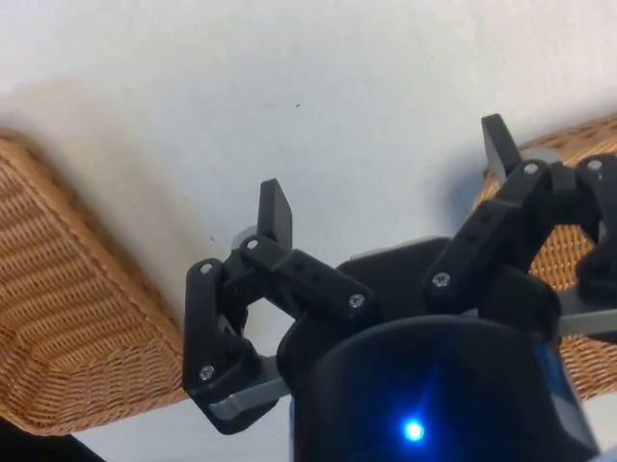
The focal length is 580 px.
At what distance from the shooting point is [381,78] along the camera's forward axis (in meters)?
0.417

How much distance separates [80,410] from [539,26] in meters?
0.511

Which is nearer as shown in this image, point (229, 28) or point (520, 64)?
point (229, 28)

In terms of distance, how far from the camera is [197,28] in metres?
0.388

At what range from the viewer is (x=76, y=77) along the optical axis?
0.406 m

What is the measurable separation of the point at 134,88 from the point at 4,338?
28.6 cm

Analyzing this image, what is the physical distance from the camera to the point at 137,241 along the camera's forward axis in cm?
50.2

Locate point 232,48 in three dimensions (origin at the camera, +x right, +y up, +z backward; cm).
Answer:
(-5.2, 13.1, -39.8)

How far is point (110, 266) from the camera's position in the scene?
43.9 cm

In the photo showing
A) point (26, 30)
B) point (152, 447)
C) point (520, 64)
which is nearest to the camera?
point (26, 30)

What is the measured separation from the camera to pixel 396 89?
0.422 m

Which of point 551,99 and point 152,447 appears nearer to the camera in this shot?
point 551,99

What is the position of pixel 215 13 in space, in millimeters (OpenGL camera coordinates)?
(-62, 148, -383)

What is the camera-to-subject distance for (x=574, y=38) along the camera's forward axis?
405 millimetres

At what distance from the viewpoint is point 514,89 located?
0.427 m

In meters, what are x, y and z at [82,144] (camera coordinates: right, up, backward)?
(-0.170, 0.072, -0.440)

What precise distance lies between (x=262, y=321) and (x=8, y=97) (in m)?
0.293

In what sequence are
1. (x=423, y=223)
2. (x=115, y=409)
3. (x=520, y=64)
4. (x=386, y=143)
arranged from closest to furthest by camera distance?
(x=520, y=64) → (x=386, y=143) → (x=423, y=223) → (x=115, y=409)

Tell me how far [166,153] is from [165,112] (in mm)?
35

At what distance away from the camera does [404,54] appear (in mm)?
406

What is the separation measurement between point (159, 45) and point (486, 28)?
0.219 meters

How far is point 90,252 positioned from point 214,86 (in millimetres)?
149

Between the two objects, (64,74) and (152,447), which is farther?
(152,447)
